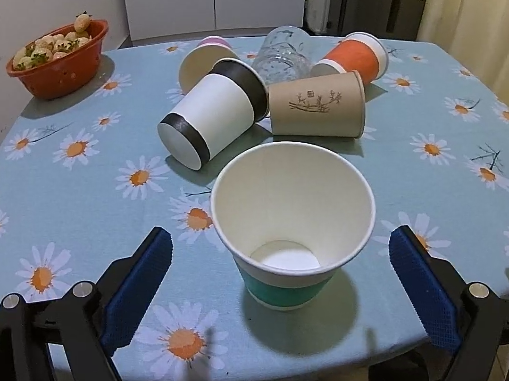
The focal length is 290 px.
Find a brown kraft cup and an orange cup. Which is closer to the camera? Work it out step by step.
Brown kraft cup: at (321, 105), depth ≈ 26.1 cm
Orange cup: at (361, 52), depth ≈ 33.5 cm
Compare the depths: 26.1 < 33.5
Closer: brown kraft cup
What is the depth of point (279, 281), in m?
0.12
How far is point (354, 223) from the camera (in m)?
0.14
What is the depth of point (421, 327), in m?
0.16
